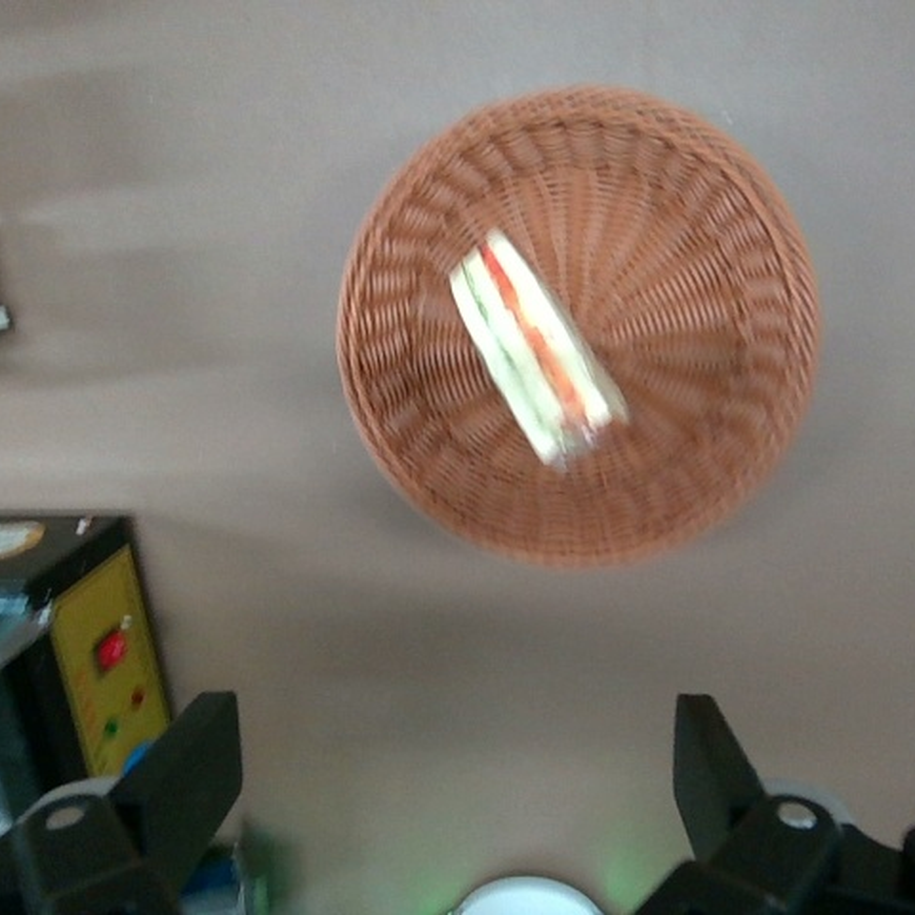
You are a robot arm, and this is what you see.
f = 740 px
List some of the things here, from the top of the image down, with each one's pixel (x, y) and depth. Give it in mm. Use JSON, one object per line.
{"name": "brown wicker basket", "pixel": [679, 262], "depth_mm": 470}
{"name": "clear plastic package", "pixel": [557, 391], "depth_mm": 402}

